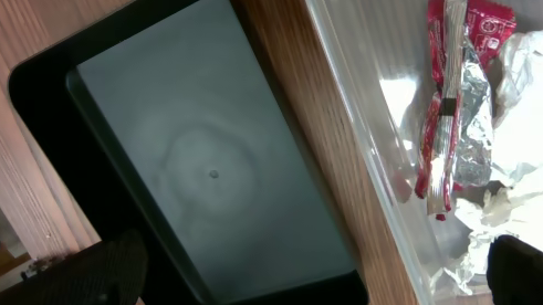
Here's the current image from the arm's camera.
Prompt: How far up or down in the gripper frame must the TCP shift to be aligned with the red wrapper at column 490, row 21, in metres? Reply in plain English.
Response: The up/down move of the end effector in its own frame that lines it up with the red wrapper at column 490, row 21 is 0.035 metres up.

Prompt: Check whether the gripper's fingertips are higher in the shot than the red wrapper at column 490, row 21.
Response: No.

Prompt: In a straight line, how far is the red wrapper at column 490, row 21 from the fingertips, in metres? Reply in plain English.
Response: The gap between the jaw tips and the red wrapper at column 490, row 21 is about 0.167 metres.

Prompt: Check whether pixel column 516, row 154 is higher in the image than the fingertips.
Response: Yes.

